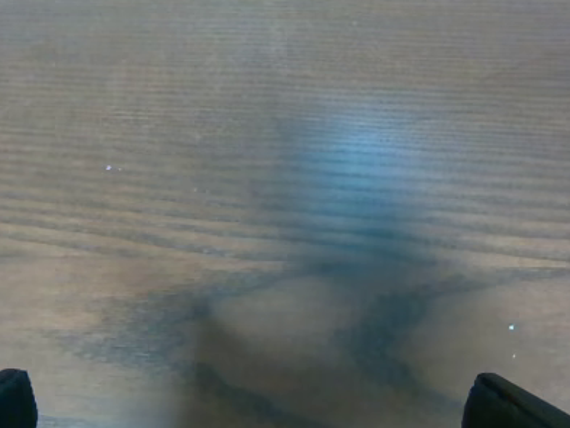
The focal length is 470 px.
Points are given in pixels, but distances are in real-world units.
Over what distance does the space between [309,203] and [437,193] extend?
6.0 cm

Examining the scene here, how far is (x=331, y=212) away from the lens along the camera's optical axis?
0.728ft

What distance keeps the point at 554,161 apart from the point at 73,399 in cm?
24.4

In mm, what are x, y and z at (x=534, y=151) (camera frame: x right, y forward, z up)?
(121, 241, 30)

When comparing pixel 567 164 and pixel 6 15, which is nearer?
pixel 567 164

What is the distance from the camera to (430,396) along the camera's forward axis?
0.616 feet

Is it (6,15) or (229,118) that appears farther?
(6,15)

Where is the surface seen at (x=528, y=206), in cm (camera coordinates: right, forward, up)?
(11.2, 22.7, 0.3)

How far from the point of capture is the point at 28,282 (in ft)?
0.663

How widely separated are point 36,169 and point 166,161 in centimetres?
6.6

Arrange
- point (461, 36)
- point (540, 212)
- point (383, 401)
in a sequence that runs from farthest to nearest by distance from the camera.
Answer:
point (461, 36) → point (540, 212) → point (383, 401)

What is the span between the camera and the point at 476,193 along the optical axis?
0.229 m

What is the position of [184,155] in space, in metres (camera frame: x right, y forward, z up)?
(-0.050, 0.233, 0.029)

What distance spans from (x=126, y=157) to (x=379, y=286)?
0.136 meters

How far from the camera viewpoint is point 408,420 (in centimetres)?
18.4

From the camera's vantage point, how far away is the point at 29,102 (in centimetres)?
24.6

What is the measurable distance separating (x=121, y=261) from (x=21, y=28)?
16.9cm

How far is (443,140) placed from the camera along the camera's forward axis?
24.2 cm

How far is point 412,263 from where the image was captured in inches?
8.36

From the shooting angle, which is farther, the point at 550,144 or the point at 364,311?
the point at 550,144

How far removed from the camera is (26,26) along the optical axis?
0.886ft

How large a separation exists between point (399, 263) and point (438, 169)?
2.13 inches

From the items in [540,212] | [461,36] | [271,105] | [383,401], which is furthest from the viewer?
[461,36]
